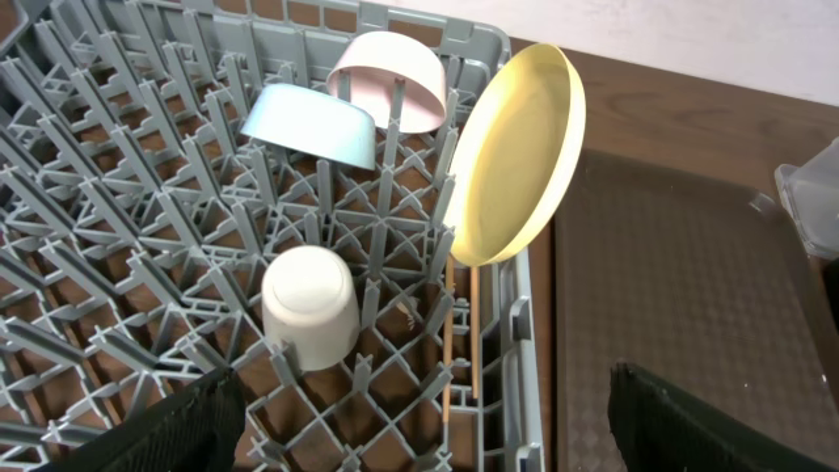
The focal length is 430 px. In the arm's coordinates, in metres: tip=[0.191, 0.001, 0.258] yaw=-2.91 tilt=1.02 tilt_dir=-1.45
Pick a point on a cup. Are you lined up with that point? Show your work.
Cup: pixel (311, 308)
Spot straight below the gripper: (359, 464)
Gap right in the image ≈ -0.042 m
Gap up in the image ≈ 0.079 m
Image right, in the arm's axes = (cos(yaw), sin(yaw)) = (cos(-2.91), sin(-2.91)) = (-0.973, -0.230)
Image up, in the arm's axes = (-sin(yaw), cos(yaw)) = (0.230, -0.973)
Move = gap right * image right + gap up * image up = -0.042 * (-0.973, -0.230) + 0.079 * (0.230, -0.973) = (0.059, -0.067) m
Target = tip + move = (0.191, 0.001) + (0.059, -0.067) = (0.250, -0.066) m
Distance to move = sqrt(0.059^2 + (-0.067)^2) = 0.089 m
Lined up (within 0.02 m)? 0.089 >= 0.02, so no
